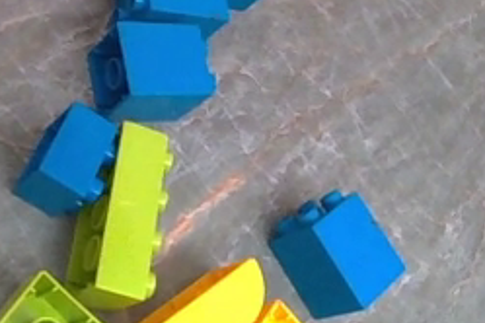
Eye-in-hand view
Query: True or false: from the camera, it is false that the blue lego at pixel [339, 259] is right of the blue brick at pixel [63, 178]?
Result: false
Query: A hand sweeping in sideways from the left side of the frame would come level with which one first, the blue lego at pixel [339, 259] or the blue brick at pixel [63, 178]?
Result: the blue brick
